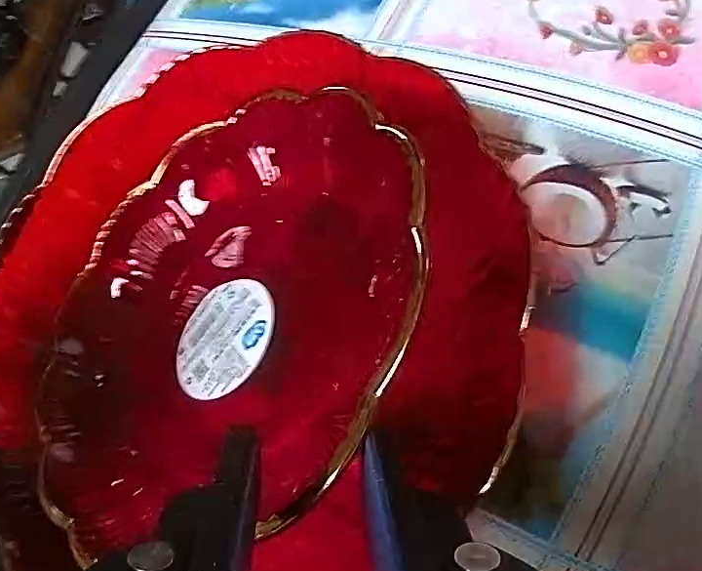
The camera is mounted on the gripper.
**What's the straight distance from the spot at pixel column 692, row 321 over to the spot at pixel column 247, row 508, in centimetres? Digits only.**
13.8

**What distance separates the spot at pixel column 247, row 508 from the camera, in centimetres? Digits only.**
9.4

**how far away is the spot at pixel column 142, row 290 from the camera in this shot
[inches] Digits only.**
8.6

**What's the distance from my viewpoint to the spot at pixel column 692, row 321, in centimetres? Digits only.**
15.8

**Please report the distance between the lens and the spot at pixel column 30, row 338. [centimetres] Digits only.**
21.1

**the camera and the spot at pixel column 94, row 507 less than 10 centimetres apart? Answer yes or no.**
No

